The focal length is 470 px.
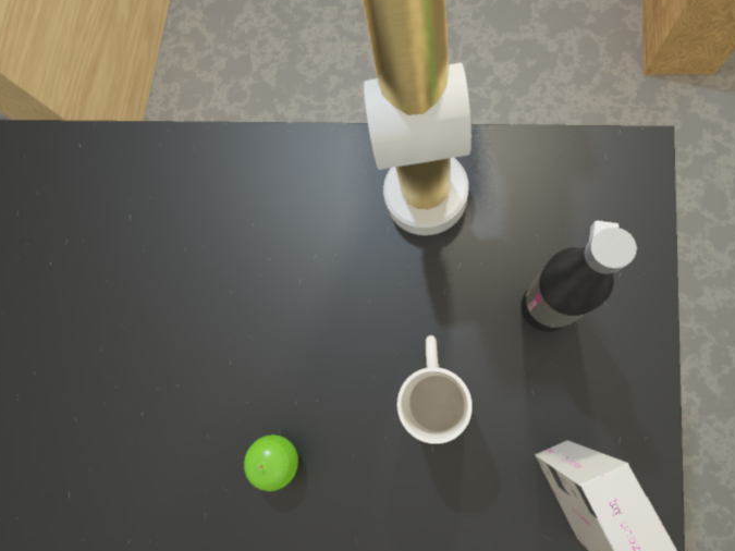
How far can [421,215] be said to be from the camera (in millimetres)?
569

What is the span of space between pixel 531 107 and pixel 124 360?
128.7 cm

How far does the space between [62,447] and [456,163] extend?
620 millimetres

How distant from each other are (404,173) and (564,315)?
0.698 ft

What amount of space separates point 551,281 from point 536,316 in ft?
0.320

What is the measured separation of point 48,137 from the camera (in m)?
0.738

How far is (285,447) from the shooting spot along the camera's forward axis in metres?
0.523

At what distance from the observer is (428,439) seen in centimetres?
43.0

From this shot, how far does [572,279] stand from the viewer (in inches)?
15.17

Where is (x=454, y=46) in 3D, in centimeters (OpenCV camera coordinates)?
(27.8, -72.3, 150.5)

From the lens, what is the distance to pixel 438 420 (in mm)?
536

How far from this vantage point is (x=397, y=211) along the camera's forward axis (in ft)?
1.886

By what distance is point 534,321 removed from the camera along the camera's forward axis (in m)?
0.524

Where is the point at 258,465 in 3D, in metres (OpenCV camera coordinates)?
(-0.118, 0.207, 0.507)

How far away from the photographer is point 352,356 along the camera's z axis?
0.575 meters

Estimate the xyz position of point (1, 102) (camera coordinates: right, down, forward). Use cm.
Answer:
(-95.7, -45.2, 126.7)
